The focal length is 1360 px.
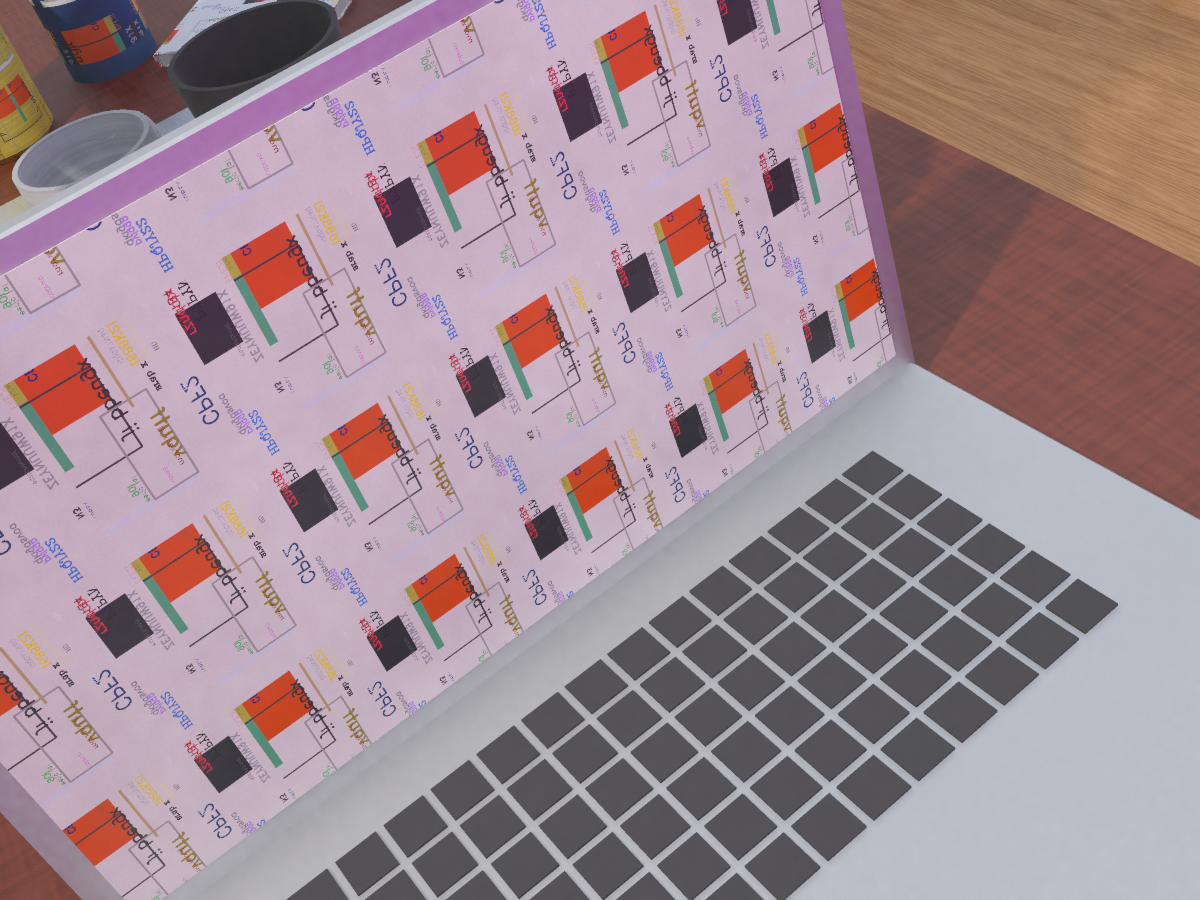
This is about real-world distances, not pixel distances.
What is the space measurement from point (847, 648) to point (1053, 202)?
27.3 cm

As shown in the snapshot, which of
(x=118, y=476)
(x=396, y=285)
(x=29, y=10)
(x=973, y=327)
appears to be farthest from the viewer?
(x=29, y=10)

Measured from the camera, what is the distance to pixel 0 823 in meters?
0.504

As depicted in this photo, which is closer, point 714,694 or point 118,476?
point 118,476

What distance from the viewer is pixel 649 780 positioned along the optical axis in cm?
43.7

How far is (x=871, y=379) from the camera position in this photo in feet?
1.769

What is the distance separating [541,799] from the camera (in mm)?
441

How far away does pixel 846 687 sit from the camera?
444 millimetres

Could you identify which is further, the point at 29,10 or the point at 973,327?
the point at 29,10

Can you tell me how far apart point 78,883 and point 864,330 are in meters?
0.336

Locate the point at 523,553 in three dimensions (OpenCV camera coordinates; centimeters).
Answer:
(-2.6, 3.6, 47.1)

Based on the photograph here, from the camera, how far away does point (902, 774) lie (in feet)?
1.370

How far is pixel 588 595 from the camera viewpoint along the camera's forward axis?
19.53 inches

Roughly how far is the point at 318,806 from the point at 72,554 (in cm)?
13.4

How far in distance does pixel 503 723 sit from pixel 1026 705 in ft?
0.565

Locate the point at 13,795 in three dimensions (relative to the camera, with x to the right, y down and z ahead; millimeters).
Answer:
(-171, 101, 396)

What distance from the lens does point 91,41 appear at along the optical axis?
957 millimetres

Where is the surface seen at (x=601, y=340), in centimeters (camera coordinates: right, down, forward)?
(0.1, -3.7, 45.5)

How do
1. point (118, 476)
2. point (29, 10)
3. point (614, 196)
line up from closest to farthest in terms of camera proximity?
point (118, 476) < point (614, 196) < point (29, 10)

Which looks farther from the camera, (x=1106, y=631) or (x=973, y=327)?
(x=973, y=327)

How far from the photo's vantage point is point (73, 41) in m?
0.957

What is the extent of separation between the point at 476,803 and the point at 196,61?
42.5cm

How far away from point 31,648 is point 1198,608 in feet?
1.164
